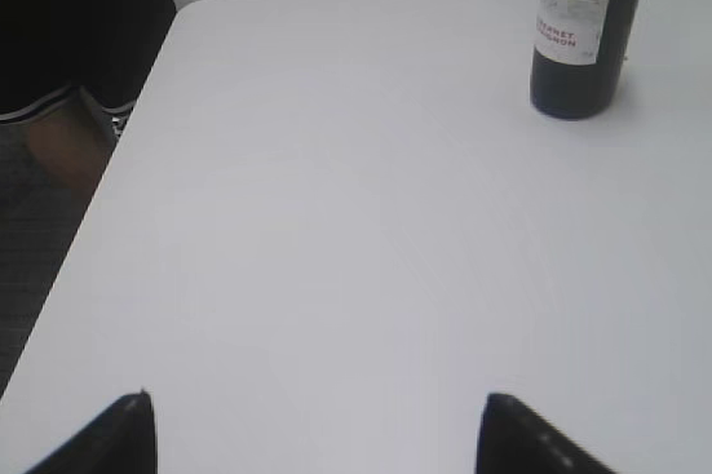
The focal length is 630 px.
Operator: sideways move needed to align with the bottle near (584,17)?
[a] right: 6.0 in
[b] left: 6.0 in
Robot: [a] right: 6.0 in
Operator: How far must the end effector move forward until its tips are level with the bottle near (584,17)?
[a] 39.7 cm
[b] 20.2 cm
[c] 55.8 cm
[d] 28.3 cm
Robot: [d] 28.3 cm
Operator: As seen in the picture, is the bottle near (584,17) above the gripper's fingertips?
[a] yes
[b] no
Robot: [a] yes
